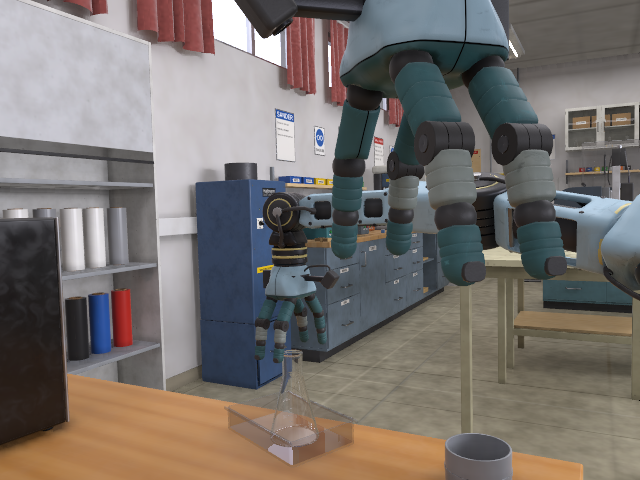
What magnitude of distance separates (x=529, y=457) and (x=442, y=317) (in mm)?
4797

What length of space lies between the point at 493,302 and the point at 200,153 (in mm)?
4040

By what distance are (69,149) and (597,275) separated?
256.3 centimetres

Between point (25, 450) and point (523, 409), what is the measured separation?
2.73 meters

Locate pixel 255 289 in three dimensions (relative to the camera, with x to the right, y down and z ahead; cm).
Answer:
(-41.0, 31.4, 343.0)

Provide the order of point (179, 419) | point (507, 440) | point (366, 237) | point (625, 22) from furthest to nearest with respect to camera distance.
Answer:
point (625, 22) > point (366, 237) > point (507, 440) > point (179, 419)

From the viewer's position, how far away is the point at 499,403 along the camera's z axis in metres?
3.10

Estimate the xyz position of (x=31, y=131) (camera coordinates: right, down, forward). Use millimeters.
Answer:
(-1185, -446, 2219)

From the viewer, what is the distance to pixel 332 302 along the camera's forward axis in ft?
13.16

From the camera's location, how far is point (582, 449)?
8.212 ft

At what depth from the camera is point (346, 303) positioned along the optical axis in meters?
4.23

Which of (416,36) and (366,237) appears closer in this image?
(416,36)

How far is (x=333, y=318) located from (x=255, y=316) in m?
0.79

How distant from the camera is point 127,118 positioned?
105.09 inches

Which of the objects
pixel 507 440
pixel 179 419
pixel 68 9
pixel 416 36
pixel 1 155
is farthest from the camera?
pixel 68 9

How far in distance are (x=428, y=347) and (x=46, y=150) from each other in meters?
3.09

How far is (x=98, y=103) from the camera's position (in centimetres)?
251.5

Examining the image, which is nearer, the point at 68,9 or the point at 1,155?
the point at 1,155

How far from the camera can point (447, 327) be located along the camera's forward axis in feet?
16.59

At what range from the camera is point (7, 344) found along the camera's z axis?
2.979 ft

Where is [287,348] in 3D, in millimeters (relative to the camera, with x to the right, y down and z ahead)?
(-226, 754, 3752)

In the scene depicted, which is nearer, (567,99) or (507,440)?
(507,440)

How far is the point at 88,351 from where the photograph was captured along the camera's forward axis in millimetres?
2613
